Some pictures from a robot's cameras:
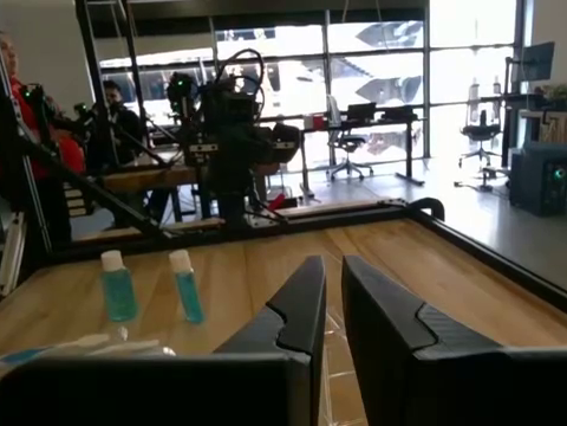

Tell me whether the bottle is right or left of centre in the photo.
Left
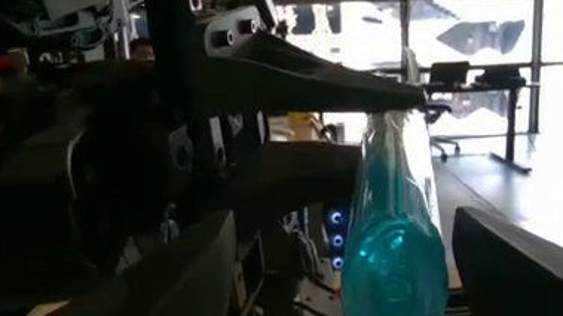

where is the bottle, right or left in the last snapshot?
Right
